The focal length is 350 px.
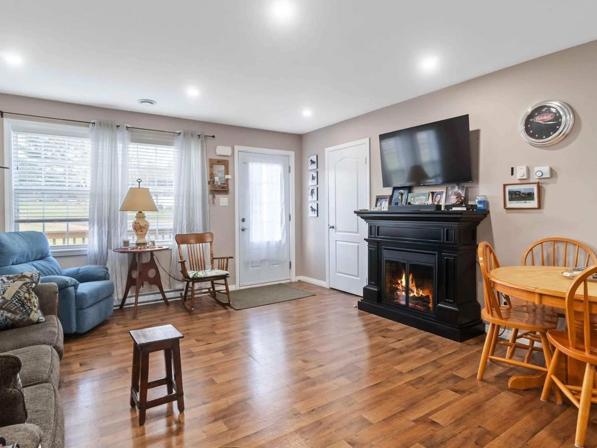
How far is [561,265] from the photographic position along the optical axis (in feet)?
9.54

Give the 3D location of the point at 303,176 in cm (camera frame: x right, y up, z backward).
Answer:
(7, 80, -585)

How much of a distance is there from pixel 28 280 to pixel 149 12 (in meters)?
1.96

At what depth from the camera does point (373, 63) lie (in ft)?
9.96

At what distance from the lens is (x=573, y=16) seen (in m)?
2.33

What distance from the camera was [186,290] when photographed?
4444 millimetres

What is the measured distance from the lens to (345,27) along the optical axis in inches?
95.8

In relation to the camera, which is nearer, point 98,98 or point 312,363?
point 312,363

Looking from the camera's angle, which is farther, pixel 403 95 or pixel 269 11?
pixel 403 95

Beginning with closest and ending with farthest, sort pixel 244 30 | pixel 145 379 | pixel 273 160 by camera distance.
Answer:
pixel 145 379 → pixel 244 30 → pixel 273 160

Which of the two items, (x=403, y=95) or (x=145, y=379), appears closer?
(x=145, y=379)

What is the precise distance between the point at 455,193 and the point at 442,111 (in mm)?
901

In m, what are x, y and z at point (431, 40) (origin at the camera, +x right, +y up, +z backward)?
(1.01, 1.40, -2.64)

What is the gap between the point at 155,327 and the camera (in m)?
2.15

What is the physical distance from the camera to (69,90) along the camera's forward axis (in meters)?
3.59

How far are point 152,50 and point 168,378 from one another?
241cm

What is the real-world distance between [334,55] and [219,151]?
2.63m

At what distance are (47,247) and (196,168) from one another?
196 cm

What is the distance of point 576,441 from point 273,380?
1699mm

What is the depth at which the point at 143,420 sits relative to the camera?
1942 millimetres

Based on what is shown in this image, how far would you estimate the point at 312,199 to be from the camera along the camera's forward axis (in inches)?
221

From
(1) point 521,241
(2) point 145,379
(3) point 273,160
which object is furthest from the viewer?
(3) point 273,160

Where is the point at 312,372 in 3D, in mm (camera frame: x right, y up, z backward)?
(101, -1085, -2587)
